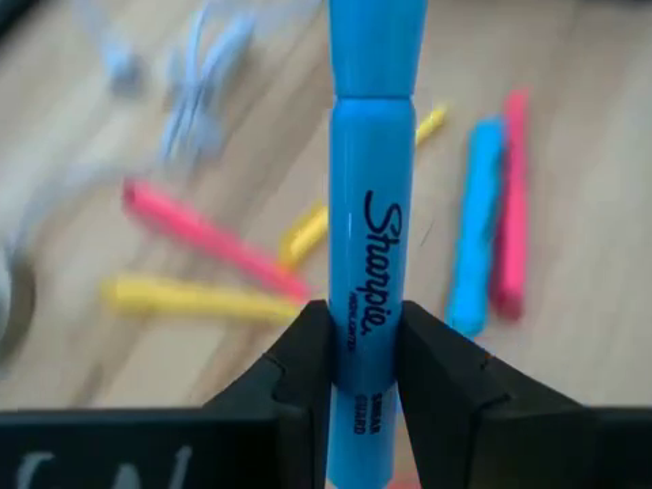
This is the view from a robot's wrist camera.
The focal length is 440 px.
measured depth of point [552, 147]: 0.253 m
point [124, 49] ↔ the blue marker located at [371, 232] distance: 0.329 m
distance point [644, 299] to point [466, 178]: 0.105 m
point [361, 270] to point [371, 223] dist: 0.010 m
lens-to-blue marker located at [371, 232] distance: 0.085 m
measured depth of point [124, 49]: 0.332 m
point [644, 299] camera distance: 0.214 m
